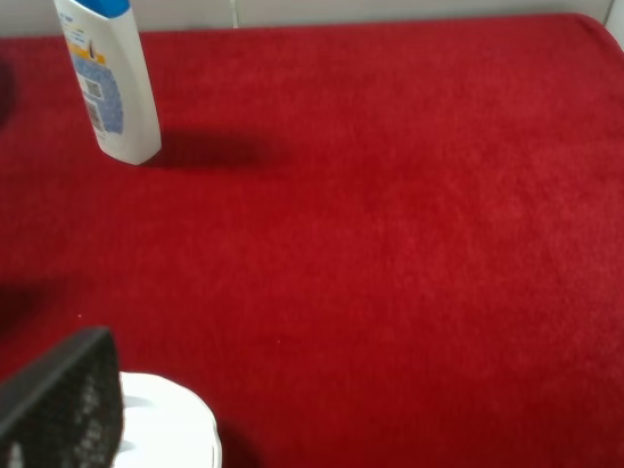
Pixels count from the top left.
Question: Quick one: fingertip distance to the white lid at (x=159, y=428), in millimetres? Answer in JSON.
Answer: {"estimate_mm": 273}

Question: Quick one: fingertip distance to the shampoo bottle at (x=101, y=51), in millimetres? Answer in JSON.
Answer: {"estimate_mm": 385}

